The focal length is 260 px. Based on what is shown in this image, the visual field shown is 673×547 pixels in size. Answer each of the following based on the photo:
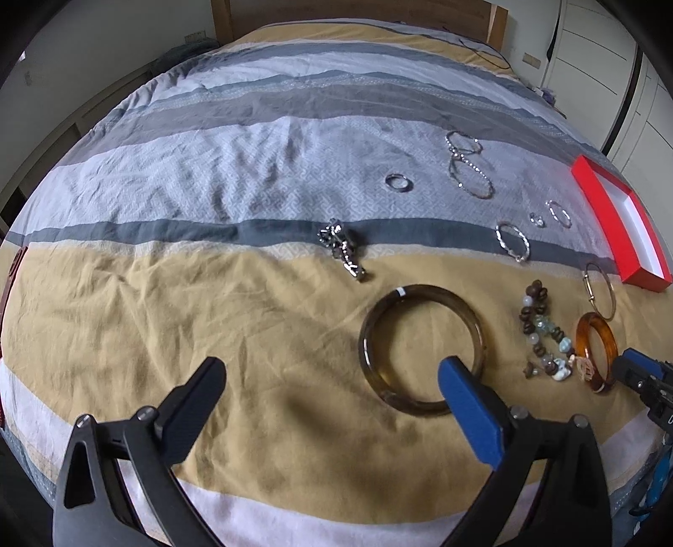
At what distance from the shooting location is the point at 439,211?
0.19m

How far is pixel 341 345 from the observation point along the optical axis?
0.453 ft

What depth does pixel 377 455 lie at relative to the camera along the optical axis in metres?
0.11

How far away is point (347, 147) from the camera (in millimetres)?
233

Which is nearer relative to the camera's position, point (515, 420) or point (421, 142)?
point (515, 420)

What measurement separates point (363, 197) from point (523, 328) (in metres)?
0.15

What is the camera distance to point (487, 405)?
0.07m

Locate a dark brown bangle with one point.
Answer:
(425, 290)

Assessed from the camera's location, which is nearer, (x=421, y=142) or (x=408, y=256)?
(x=408, y=256)

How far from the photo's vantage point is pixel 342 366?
0.433 feet

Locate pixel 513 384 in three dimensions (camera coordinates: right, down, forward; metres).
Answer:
(0.110, 0.062, 0.121)

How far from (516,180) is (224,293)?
0.32 m

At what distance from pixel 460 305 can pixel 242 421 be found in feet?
0.47

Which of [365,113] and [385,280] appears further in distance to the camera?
[365,113]

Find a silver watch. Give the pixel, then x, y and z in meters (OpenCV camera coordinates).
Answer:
[343,248], at (0.007, -0.023, 0.170)

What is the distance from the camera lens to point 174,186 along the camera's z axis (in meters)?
0.21

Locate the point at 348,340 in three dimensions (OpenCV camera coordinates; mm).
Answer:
(9, 31, 140)

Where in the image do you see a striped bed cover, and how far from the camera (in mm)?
(210,316), 145 mm

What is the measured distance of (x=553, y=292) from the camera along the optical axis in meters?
0.15

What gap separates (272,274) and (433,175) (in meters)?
0.17
